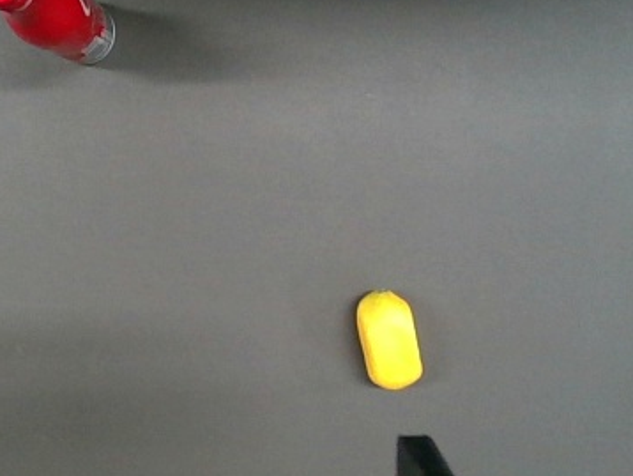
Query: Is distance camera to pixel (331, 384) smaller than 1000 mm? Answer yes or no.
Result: yes
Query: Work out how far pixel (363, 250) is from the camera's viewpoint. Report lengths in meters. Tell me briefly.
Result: In this image, the depth of pixel (363, 250) is roughly 0.601 m.
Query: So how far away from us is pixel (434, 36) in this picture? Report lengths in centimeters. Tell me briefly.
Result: Seen from the camera, pixel (434, 36) lies at a depth of 57.9 cm.
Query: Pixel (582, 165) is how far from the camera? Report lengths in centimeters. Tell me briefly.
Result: Pixel (582, 165) lies at roughly 61.1 cm from the camera.
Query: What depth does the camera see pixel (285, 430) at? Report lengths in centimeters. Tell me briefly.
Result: Pixel (285, 430) lies at roughly 62.1 cm from the camera.
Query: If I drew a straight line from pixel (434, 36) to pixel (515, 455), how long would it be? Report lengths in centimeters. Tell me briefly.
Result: Pixel (434, 36) and pixel (515, 455) are 36.9 cm apart.
